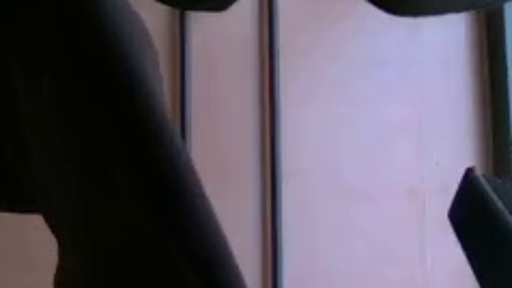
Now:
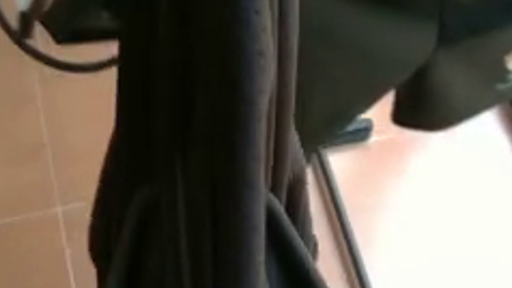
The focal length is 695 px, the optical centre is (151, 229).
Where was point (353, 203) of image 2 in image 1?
[289, 41]
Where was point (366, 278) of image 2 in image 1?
[279, 126]
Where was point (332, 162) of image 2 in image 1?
out of view
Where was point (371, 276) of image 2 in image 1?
[284, 125]
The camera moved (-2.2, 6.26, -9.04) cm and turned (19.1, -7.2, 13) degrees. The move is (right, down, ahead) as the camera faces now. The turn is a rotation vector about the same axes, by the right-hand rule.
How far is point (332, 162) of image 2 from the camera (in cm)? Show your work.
In image 1: out of view, so can't triangulate
Estimated depth ≈ 132.8 cm
